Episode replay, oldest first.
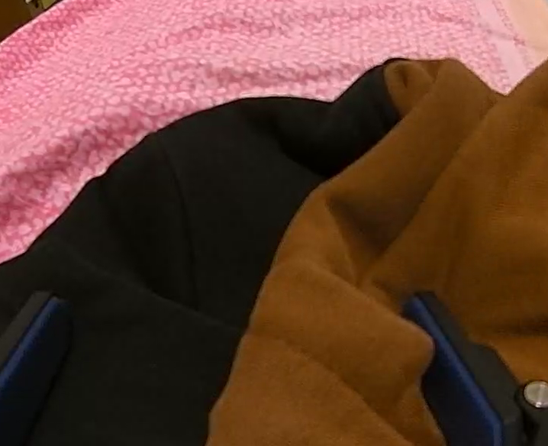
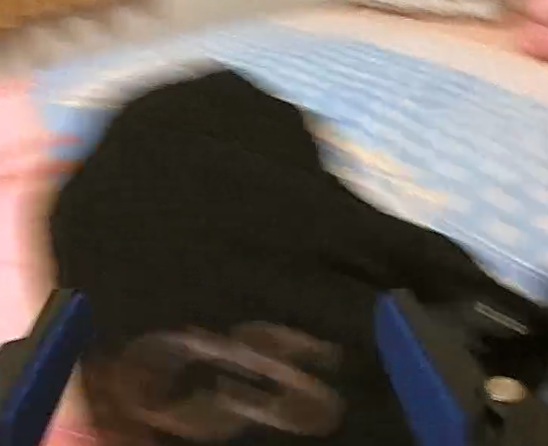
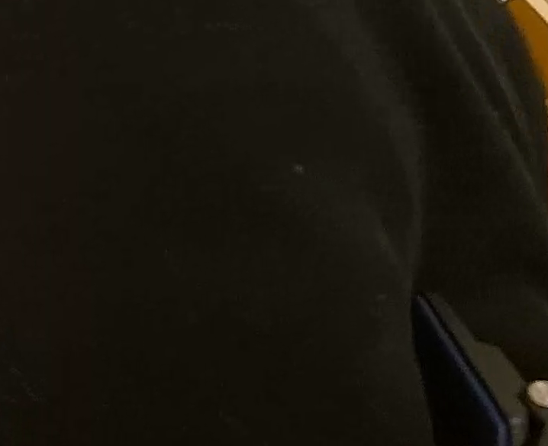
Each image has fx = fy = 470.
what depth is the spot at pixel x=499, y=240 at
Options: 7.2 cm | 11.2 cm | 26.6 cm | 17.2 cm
11.2 cm

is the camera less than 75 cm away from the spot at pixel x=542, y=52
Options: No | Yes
No

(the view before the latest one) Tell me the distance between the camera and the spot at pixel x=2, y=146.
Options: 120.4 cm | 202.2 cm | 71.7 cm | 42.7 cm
71.7 cm

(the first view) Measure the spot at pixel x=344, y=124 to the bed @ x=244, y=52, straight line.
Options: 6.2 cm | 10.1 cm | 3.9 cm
10.1 cm

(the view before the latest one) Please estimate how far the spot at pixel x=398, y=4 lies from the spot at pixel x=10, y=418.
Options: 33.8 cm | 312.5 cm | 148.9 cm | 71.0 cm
148.9 cm

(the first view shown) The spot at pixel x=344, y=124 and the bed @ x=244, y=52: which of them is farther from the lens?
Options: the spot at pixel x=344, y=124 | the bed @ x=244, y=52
the bed @ x=244, y=52

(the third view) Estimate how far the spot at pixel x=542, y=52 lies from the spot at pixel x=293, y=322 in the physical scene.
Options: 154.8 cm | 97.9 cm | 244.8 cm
154.8 cm

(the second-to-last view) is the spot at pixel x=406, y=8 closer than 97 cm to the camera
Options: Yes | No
No

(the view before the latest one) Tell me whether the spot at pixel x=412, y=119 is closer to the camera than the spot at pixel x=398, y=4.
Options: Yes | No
Yes

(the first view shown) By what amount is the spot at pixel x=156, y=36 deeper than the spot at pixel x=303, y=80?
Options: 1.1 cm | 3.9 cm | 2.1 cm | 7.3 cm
3.9 cm

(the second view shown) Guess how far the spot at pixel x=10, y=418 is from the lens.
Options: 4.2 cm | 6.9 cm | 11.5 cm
6.9 cm

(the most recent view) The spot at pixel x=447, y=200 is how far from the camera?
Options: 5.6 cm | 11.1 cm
11.1 cm

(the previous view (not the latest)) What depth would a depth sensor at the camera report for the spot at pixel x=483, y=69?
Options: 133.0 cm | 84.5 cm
84.5 cm

